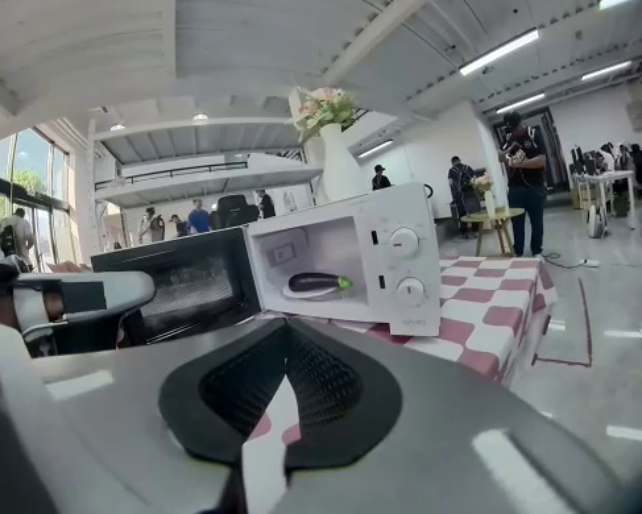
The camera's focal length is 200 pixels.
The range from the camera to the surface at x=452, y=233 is 361.3 cm.
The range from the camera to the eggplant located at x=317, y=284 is 46.4 cm.
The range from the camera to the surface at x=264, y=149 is 184.4 cm.
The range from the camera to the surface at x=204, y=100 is 225.4 cm.
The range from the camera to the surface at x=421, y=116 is 334.4 cm.
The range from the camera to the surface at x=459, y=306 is 38.1 cm.
